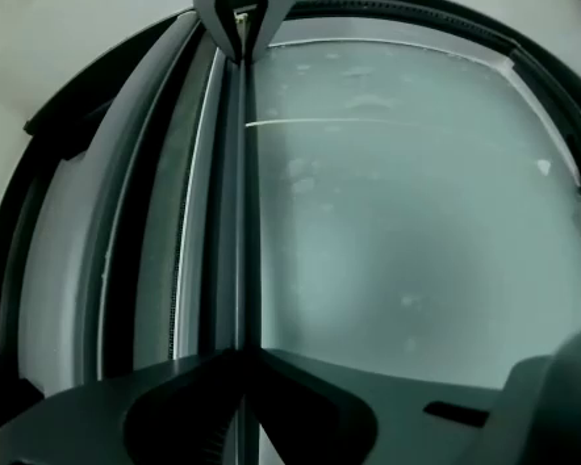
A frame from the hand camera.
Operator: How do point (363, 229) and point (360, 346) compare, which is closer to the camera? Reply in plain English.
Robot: point (360, 346)
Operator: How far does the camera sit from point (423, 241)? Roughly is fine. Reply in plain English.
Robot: About 168 mm.
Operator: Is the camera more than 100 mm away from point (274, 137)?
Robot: yes
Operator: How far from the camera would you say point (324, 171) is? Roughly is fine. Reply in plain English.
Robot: Looks like 196 mm.
